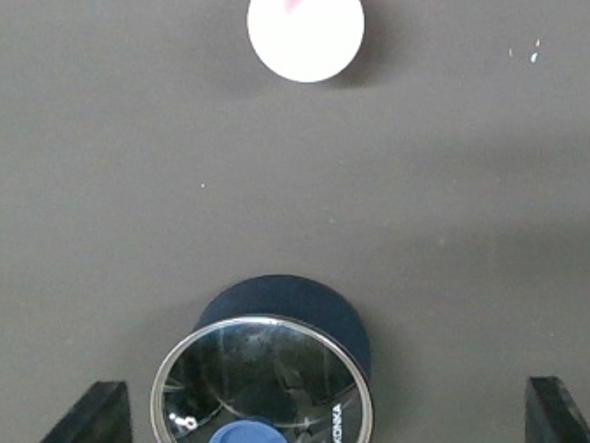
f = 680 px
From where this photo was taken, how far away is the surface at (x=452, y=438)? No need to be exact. 63 cm.
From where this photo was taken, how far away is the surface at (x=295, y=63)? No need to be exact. 45 cm.
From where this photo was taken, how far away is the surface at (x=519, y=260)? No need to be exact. 56 cm.
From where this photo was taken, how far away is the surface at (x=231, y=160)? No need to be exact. 56 cm.
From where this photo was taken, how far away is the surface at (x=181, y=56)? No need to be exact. 54 cm.
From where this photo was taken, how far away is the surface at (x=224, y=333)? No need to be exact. 54 cm.
